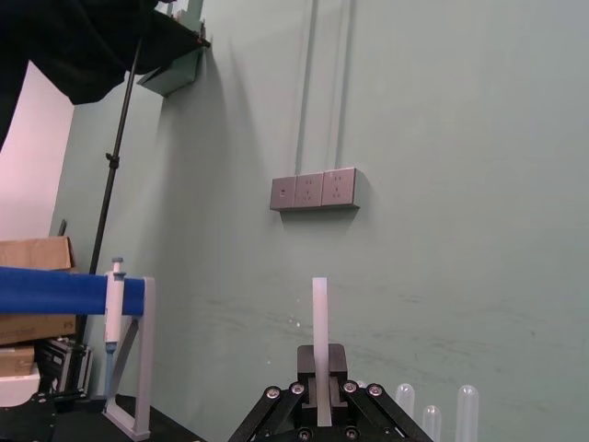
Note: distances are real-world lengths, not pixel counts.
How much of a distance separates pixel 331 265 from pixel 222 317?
1.380 feet

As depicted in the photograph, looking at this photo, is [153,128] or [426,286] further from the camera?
[153,128]

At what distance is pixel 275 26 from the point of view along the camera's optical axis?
46.37 inches

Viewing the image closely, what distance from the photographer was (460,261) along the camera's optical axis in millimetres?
680

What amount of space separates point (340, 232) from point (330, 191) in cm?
10.0

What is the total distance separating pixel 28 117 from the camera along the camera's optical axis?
7.544ft

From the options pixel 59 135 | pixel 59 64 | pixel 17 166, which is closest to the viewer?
pixel 59 64

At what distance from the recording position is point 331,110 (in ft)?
3.135

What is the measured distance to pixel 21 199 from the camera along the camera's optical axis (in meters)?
2.285

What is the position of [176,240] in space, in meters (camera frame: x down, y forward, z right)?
(0.051, 1.332, -0.448)

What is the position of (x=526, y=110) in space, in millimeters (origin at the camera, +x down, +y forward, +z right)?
(-213, 654, 417)

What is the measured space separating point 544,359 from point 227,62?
1284 millimetres

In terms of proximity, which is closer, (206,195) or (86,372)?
(206,195)

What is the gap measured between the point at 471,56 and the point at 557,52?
14.8 centimetres

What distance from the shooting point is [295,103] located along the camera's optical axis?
1.049 m

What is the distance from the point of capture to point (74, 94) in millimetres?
1180

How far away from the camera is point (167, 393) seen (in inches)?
47.40

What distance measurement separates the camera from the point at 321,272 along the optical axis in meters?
0.884

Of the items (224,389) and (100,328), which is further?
(100,328)

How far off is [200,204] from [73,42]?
0.630 meters

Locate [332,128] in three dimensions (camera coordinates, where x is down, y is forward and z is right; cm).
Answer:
(-25.5, 94.0, 9.0)

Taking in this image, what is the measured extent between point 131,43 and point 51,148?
65.15 inches

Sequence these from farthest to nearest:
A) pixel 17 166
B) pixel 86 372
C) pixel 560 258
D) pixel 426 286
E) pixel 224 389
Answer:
1. pixel 17 166
2. pixel 86 372
3. pixel 224 389
4. pixel 426 286
5. pixel 560 258
